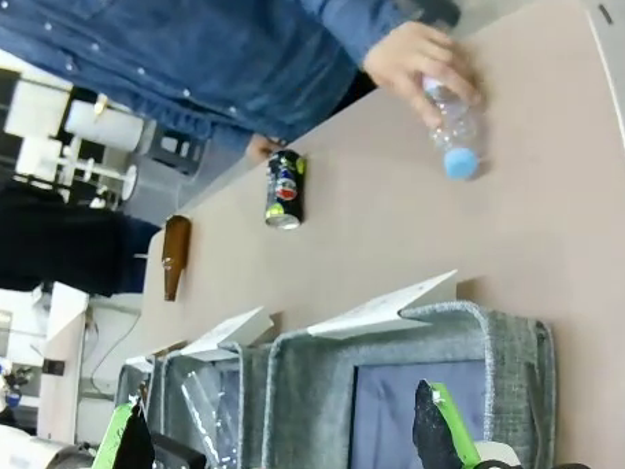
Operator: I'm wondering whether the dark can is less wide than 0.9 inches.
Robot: no
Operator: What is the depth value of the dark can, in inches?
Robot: around 28.3 inches
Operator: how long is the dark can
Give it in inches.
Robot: around 4.7 inches
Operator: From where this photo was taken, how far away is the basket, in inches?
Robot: around 12.4 inches
